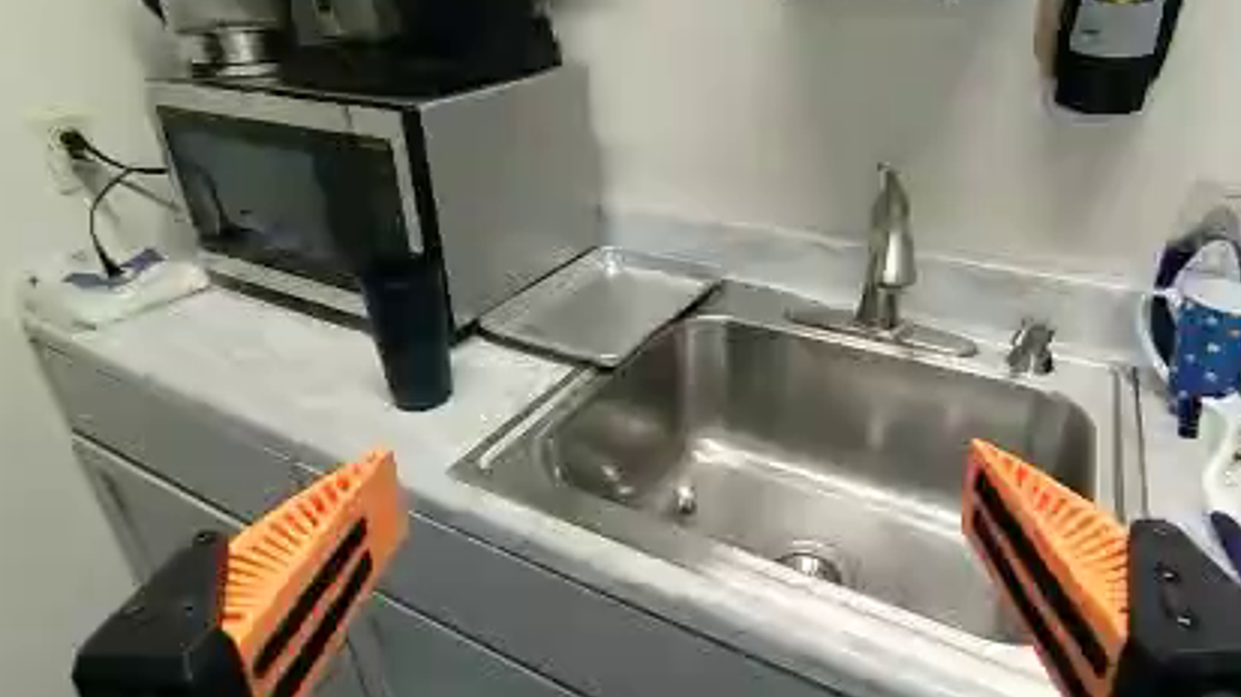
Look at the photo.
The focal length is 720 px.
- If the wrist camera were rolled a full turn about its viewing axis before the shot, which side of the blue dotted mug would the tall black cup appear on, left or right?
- left
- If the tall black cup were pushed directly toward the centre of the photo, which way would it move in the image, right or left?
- right
